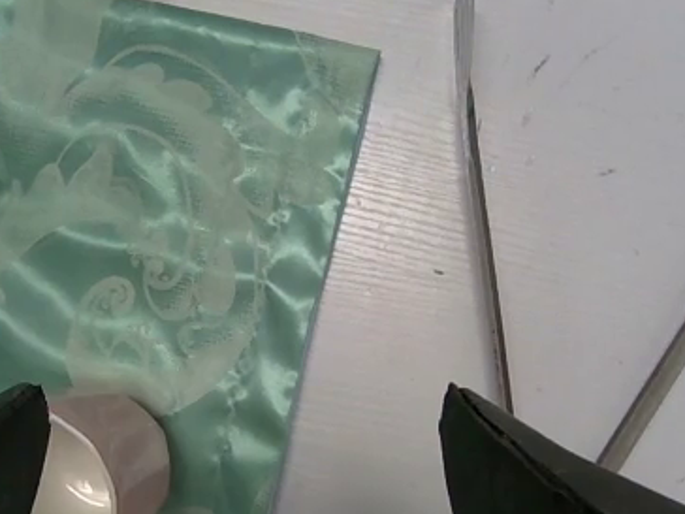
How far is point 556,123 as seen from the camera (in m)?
0.368

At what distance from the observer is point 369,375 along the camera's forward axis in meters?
0.356

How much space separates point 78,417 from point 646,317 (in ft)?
0.858

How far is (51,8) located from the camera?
14.43 inches

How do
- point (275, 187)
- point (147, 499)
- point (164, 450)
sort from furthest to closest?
1. point (275, 187)
2. point (164, 450)
3. point (147, 499)

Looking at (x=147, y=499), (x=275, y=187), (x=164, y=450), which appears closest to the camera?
(x=147, y=499)

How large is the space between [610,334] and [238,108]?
8.21 inches

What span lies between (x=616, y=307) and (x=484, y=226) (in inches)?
2.86

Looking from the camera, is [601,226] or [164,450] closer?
[164,450]

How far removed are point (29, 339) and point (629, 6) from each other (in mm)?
333

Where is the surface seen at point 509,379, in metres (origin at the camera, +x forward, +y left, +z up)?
(0.356, -0.079, -0.059)

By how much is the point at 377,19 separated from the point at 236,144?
91 mm

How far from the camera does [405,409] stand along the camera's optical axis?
0.355 meters

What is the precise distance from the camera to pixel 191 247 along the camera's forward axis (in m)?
0.358

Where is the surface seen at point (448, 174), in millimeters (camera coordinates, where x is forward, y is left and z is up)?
(365, -50, 39)

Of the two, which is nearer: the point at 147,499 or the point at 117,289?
the point at 147,499

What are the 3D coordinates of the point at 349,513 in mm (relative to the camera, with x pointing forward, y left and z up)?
(350, -3, -124)

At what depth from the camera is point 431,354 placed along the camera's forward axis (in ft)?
1.172

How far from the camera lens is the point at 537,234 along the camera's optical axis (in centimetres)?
36.3

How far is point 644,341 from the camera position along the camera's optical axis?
359 mm

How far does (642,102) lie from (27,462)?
0.331 metres

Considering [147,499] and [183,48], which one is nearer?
[147,499]

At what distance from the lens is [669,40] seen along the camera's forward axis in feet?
1.221
